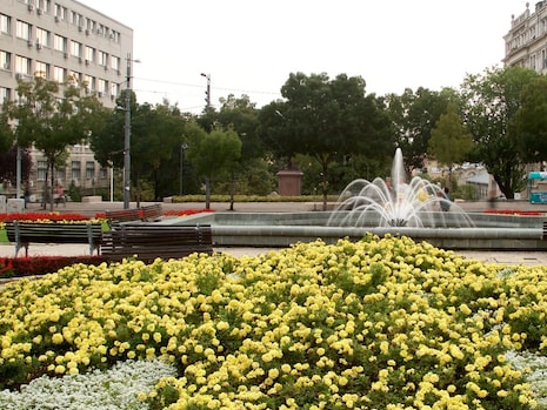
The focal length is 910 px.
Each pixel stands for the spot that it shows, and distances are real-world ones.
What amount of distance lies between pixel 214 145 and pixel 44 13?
1528 inches

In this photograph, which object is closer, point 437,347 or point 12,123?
point 437,347

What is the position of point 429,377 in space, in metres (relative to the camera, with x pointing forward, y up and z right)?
(6.86, -1.33, 1.20)

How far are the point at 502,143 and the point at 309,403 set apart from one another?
60103 mm

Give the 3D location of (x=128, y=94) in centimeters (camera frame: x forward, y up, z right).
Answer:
(5049, 598, -779)

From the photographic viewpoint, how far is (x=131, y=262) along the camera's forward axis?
12.4 metres

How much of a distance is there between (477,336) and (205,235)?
9949 mm

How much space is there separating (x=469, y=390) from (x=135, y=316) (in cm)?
352

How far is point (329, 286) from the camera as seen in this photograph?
9.90 meters

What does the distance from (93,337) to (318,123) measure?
44.9 meters

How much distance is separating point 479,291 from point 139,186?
5387cm

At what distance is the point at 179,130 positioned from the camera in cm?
5580

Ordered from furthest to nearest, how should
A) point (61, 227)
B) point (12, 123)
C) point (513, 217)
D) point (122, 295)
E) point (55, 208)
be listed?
point (12, 123) > point (55, 208) > point (513, 217) > point (61, 227) > point (122, 295)

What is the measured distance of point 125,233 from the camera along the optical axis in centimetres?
1673

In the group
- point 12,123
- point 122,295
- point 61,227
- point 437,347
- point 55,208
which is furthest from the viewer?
point 12,123

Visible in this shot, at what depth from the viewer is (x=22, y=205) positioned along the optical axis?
4475 cm

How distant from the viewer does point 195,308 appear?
30.8 ft

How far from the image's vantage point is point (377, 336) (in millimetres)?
8044

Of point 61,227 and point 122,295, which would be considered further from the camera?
point 61,227

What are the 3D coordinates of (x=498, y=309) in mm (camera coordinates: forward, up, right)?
(9298, -1094, 2348)

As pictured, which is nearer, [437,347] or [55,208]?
[437,347]

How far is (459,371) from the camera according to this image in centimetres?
759

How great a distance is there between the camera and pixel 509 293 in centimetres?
1015
